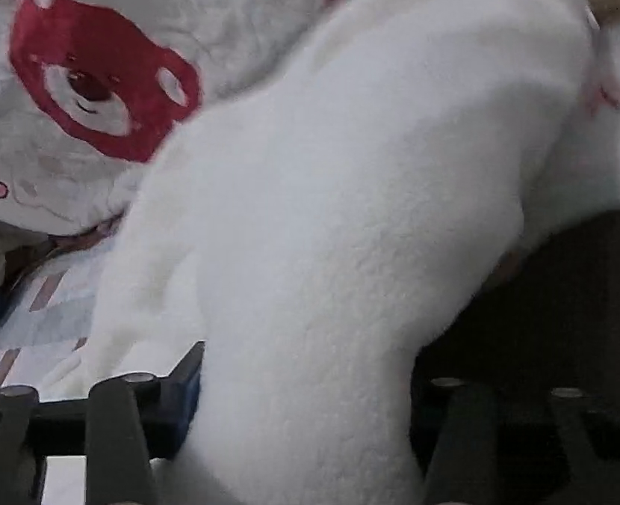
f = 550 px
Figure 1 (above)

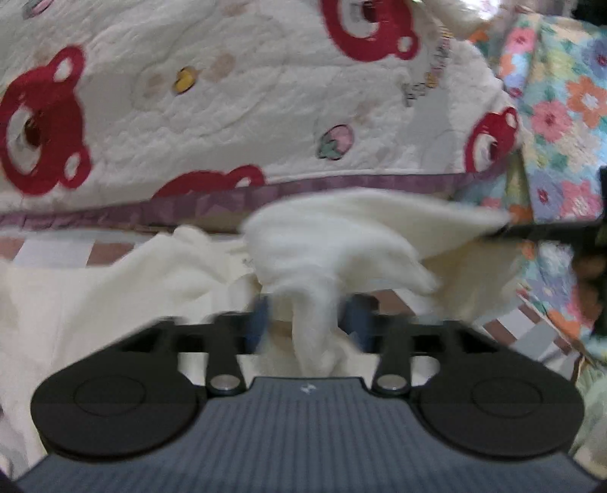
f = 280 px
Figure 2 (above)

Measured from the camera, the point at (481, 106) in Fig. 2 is 20 inches away.
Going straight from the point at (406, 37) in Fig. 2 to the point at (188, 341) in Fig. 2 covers 22 inches.
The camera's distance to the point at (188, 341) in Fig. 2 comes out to 3 inches.
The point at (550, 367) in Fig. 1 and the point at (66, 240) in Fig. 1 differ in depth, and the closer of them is the point at (550, 367) in Fig. 1.
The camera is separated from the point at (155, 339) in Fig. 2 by 3 inches.
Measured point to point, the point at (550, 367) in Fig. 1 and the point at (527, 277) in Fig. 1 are 2 inches apart.
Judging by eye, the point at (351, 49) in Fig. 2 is 15 inches from the camera.
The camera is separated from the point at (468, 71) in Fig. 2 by 18 inches.
